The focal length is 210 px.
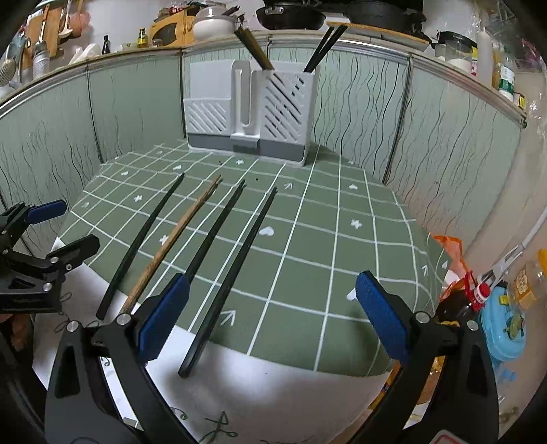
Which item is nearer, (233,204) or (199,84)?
(233,204)

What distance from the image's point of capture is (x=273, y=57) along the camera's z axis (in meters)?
0.544

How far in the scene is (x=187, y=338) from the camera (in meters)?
0.130

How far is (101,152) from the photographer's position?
570mm

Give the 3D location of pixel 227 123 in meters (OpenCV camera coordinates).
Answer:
(-0.077, -0.168, 0.342)

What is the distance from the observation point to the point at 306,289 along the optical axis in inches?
6.76

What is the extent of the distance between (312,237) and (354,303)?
3.33 inches

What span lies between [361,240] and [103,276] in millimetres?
281

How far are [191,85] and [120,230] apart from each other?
30.1cm

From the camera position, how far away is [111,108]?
1.738ft

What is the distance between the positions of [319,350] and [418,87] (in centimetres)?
63.4

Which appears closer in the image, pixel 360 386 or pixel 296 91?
pixel 360 386

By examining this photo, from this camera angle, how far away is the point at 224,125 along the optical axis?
0.345 meters

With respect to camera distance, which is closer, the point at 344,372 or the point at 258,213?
the point at 344,372

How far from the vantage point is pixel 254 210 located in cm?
24.9

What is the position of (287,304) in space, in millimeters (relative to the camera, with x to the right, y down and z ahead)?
(13, 70, 160)

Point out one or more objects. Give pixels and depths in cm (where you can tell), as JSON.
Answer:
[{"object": "blue plastic toy", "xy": [503, 328]}, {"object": "orange bag", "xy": [451, 249], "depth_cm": 47.0}, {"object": "white slotted utensil holder", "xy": [253, 109], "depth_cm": 31.8}]

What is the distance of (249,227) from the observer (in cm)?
22.7
